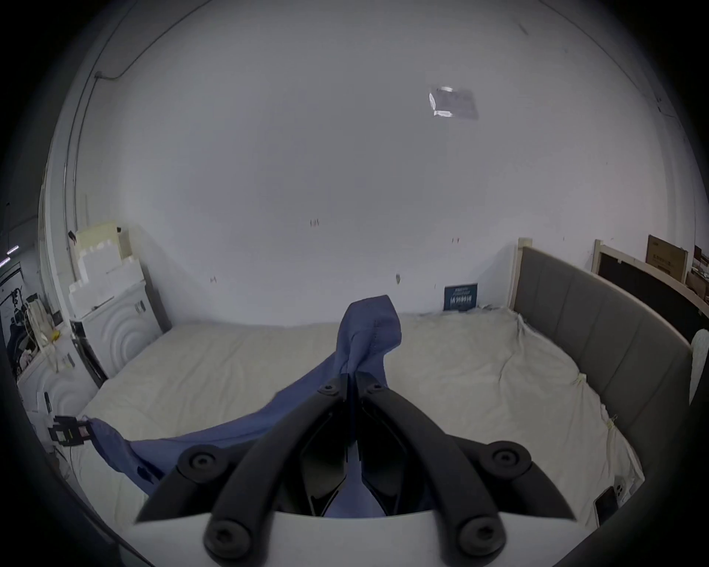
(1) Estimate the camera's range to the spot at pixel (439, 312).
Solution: 91.6 centimetres from the camera.
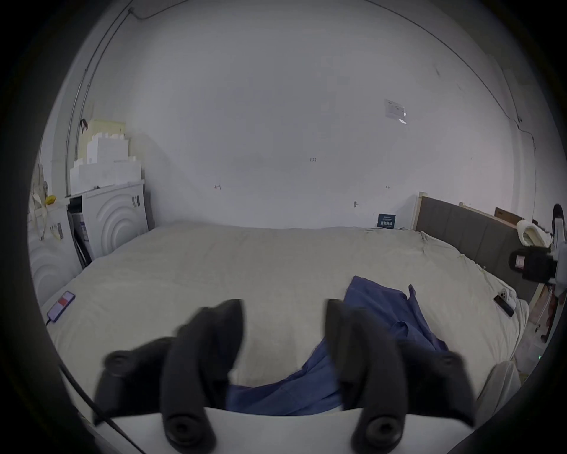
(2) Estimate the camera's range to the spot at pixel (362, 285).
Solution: 51.5 centimetres from the camera.
